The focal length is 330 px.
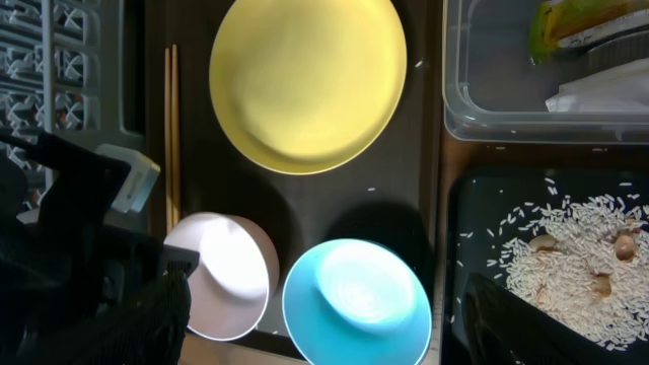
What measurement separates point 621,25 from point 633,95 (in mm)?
46

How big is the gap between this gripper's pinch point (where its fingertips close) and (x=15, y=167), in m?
0.151

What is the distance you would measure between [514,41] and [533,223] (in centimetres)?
14.1

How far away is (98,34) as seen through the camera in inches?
12.52

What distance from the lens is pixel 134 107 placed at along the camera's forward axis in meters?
0.355

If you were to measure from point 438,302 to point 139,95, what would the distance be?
0.368 m

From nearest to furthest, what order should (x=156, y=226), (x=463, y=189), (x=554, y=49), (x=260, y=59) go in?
(x=554, y=49)
(x=463, y=189)
(x=260, y=59)
(x=156, y=226)

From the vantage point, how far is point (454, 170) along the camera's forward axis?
0.271 metres

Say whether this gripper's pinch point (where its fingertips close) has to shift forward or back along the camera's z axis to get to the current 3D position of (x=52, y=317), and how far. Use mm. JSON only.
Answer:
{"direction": "forward", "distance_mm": 91}

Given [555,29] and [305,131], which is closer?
[555,29]

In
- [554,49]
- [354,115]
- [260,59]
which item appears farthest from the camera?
[260,59]

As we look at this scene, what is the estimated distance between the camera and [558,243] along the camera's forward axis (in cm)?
24.7

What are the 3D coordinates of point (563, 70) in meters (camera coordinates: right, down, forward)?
(0.175, -0.080, 0.236)

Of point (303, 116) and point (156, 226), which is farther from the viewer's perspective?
point (156, 226)

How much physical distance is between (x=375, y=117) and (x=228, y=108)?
0.146 metres

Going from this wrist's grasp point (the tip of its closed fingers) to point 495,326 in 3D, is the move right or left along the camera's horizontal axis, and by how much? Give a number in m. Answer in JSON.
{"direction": "right", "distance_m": 0.042}

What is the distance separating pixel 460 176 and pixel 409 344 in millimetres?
143

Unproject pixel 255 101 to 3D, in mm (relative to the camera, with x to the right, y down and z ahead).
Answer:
(-65, -78, 323)

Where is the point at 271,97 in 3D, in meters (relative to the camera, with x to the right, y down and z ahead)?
(-0.048, -0.080, 0.318)

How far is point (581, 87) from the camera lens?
221mm

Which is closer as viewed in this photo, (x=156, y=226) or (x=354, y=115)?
(x=354, y=115)

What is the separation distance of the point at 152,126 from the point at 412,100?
27.8cm

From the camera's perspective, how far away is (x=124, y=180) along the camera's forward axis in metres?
0.220

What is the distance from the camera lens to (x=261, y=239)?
0.295 m

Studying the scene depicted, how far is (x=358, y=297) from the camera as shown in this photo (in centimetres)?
29.5

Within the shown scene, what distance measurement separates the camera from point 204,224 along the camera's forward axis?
0.325m

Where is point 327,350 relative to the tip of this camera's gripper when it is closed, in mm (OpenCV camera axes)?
(5, 112, 188)
